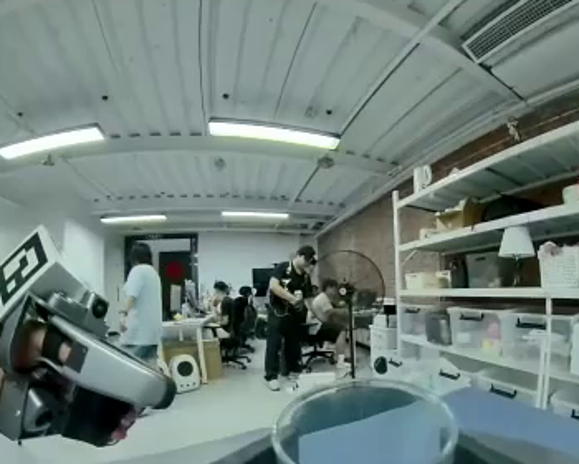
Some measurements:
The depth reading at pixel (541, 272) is 0.88 meters.
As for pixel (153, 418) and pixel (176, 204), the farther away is pixel (176, 204).
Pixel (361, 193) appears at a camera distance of 4.30 meters.
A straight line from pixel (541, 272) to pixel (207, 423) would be 2.60 meters long.
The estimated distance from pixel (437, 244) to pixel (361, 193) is 2.67 meters.
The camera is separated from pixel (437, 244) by 1.74 meters.
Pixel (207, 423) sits 1.70 meters from the camera.
